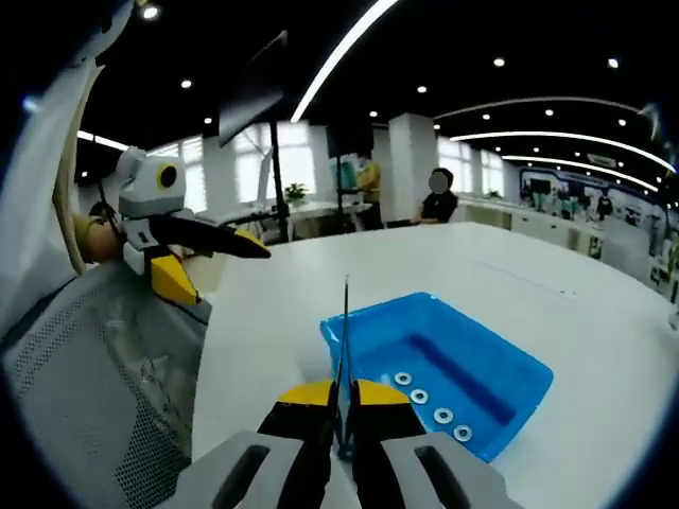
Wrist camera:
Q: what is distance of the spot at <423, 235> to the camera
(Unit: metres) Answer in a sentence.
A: Looking through the camera, the spot at <423, 235> is about 0.743 metres away.
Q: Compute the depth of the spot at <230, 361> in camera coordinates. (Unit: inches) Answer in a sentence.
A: Along the camera's viewing axis, the spot at <230, 361> is 8.5 inches out.
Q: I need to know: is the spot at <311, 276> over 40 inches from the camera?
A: No
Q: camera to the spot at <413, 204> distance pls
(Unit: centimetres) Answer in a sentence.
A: The camera is separated from the spot at <413, 204> by 387.6 centimetres.
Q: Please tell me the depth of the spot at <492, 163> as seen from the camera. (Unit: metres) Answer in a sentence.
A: The spot at <492, 163> sits 4.964 metres from the camera.
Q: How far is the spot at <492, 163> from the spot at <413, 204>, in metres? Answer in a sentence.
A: The distance from the spot at <492, 163> to the spot at <413, 204> is 3.871 metres.
